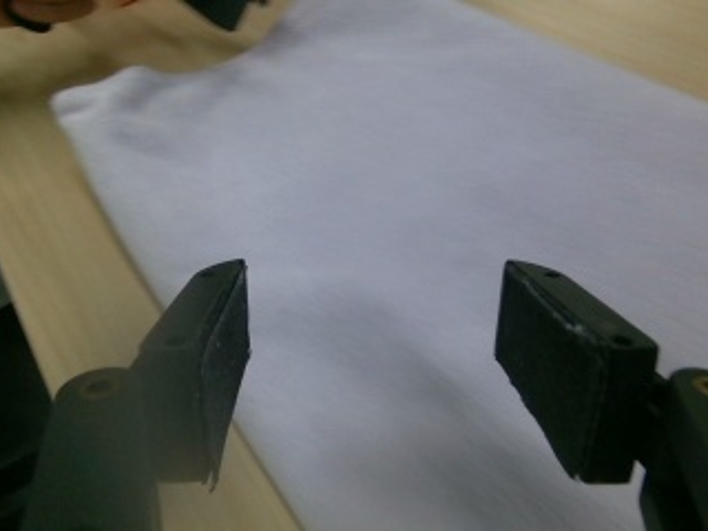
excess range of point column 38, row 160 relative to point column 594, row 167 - 5.1cm
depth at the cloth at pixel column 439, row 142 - 22.3cm
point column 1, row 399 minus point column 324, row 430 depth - 7.9cm
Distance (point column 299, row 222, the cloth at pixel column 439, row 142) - 7.5cm
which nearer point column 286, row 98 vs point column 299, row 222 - point column 299, row 222
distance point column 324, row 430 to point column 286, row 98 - 17.7cm
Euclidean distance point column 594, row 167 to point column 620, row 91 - 5.1cm
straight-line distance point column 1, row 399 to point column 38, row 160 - 12.8cm
